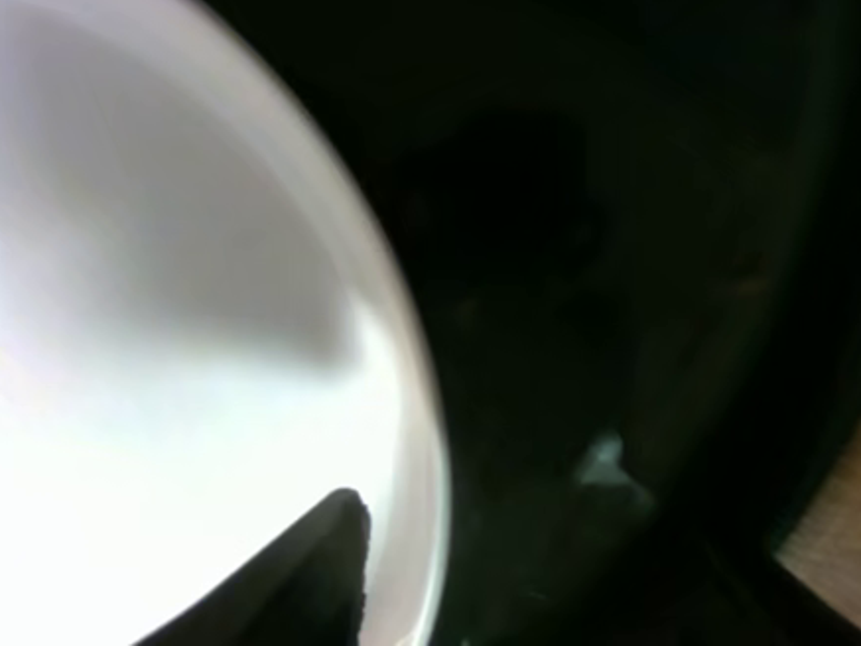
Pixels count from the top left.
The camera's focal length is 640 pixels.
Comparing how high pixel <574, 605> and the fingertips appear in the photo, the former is lower.
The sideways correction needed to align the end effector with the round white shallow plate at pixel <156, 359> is 6.7 centimeters left.
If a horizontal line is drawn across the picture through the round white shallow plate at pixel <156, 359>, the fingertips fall below it.
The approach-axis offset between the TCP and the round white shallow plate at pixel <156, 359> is 3.1 centimeters.
